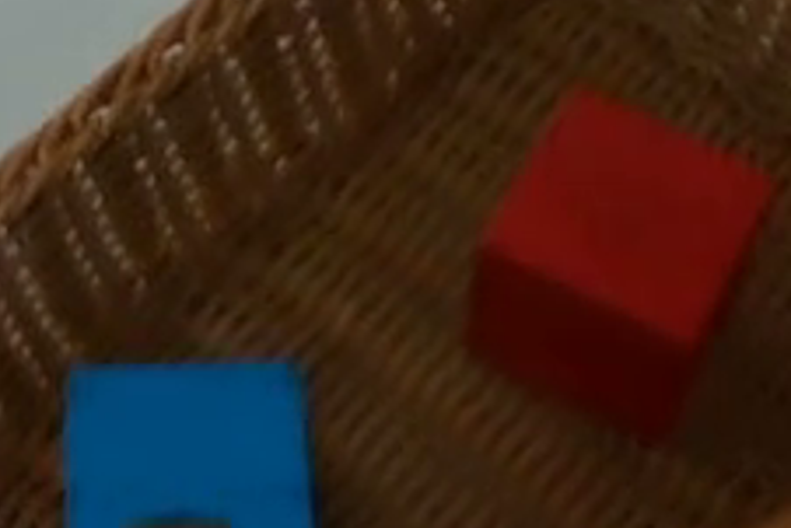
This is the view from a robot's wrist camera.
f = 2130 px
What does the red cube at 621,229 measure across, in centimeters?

5.1

